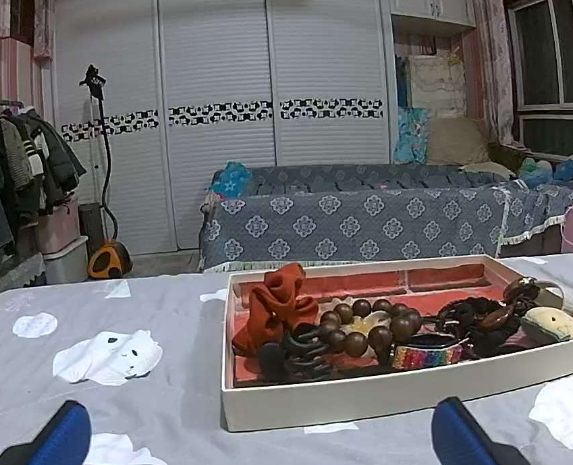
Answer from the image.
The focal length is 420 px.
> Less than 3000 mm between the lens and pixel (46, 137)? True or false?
True.
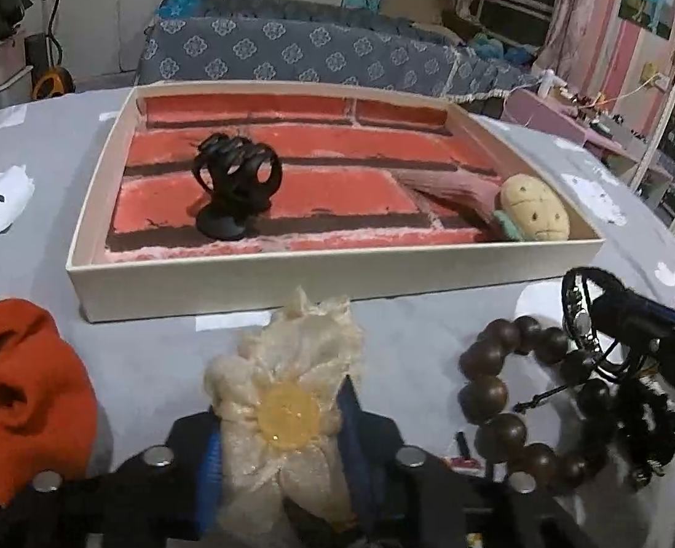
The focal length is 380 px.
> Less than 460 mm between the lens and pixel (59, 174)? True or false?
True.
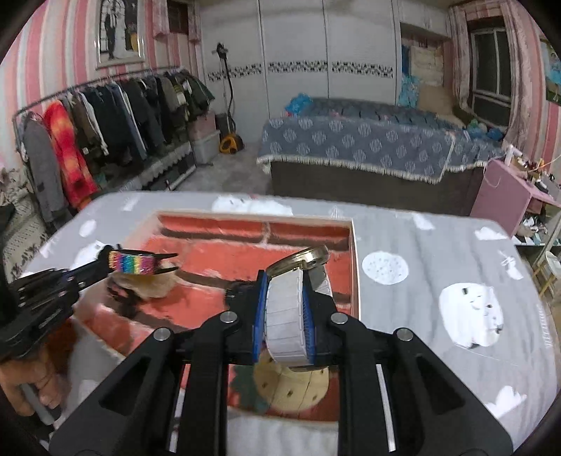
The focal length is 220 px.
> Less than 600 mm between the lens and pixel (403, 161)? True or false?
False.
